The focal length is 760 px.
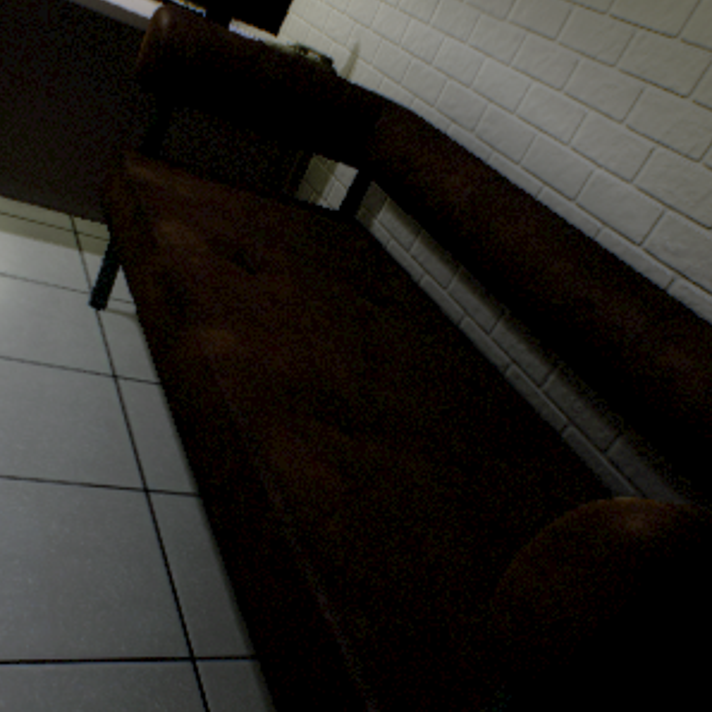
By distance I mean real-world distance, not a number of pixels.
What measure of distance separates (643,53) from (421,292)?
0.84 meters

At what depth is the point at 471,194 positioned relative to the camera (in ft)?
6.89

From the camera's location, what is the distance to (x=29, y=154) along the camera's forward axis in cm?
256

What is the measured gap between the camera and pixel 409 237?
99.3 inches

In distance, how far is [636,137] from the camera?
74.0 inches

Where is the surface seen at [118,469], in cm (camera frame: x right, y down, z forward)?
(-61, 29, 188)

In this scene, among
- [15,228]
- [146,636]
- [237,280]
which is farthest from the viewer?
[15,228]

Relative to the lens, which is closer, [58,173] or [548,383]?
[548,383]

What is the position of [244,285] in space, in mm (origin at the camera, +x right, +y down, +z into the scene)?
(-272, -161, 1798)

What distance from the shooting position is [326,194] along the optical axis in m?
3.02

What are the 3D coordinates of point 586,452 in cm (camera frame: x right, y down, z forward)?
(52, 23, 181)

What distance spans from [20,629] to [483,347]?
137 cm

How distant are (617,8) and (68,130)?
1714 mm

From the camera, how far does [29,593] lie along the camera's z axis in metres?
1.43

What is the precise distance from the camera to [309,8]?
3.43 meters

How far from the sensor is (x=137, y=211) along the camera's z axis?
195 centimetres

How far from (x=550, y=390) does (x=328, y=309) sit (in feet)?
1.91

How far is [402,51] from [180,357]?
5.61 ft

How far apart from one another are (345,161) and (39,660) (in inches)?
71.7

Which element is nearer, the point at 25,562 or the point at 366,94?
the point at 25,562

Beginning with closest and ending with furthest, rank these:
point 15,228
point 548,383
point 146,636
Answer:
point 146,636 < point 548,383 < point 15,228

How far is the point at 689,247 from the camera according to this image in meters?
1.71

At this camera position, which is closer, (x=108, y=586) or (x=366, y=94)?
(x=108, y=586)
